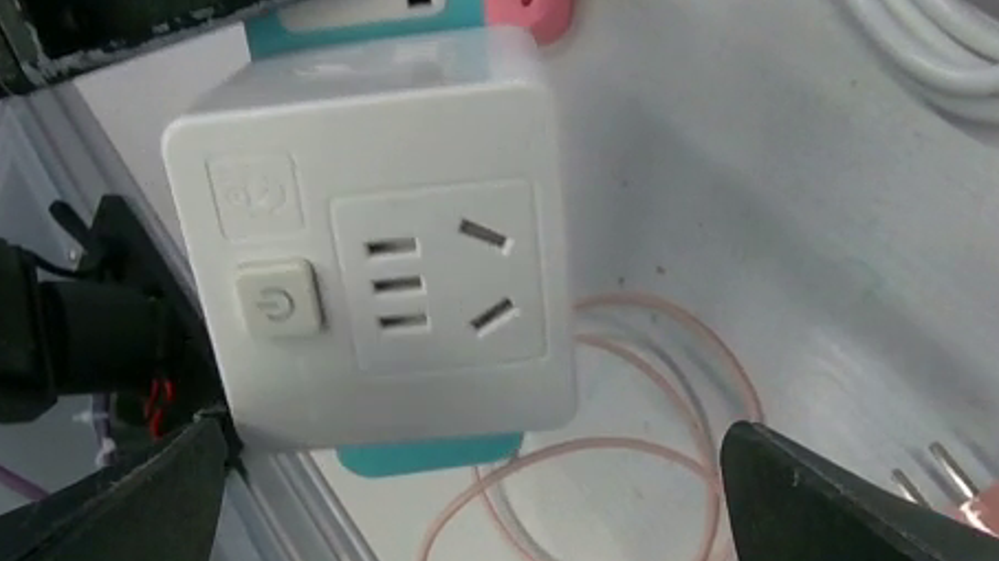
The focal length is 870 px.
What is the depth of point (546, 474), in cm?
32.2
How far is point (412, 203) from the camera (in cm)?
12.5
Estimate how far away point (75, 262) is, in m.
0.58
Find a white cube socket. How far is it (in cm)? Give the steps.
Location: (370, 192)
Edge pixels: (192, 263), (564, 223)
Apparent size = √((564 - 192)² + (263 - 223)²) = 374 px
Real size ≈ 5.6 cm
Distance from the camera = focal length · real size / apparent size = 870 · 5.6 / 374 = 13.0 cm
